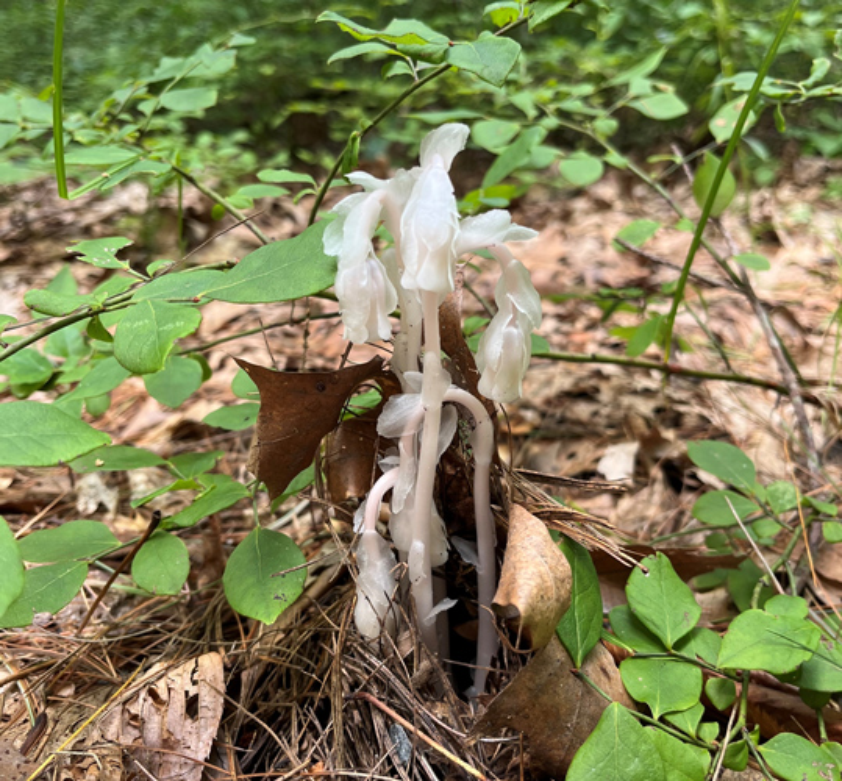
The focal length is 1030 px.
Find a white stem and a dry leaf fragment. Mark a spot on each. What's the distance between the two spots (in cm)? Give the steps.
White stem: at (481, 528), depth ≈ 29.9 cm
Dry leaf fragment: at (533, 580), depth ≈ 25.9 cm
Offset across the image ≈ 1.3 cm
Depth offset = 29.9 − 25.9 = 4.0 cm
Total distance = √(offset across the image² + depth offset²) = √(1.3² + 4.0²) = 4.2 cm
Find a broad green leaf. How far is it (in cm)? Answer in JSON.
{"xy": [278, 271], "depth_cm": 26.7}
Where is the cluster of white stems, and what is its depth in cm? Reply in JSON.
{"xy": [424, 372], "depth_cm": 27.5}
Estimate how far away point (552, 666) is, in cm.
27.8
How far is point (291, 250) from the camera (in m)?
0.27
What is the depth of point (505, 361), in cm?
27.3
